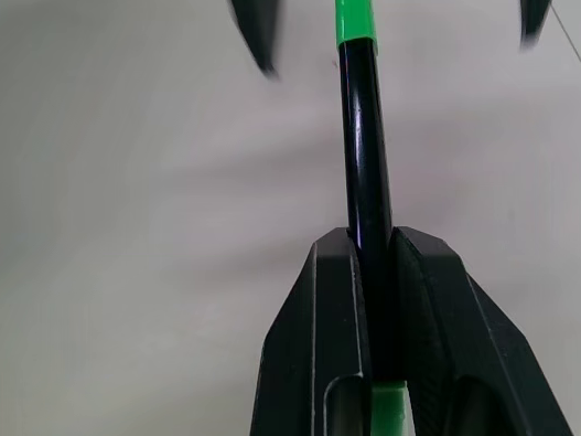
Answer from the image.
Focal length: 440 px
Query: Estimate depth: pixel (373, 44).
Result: Estimated at 0.104m.
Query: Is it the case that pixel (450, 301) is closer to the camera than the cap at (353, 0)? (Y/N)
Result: Y
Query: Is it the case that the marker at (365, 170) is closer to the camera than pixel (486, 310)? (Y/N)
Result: N
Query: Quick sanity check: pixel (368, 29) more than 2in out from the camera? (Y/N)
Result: Y
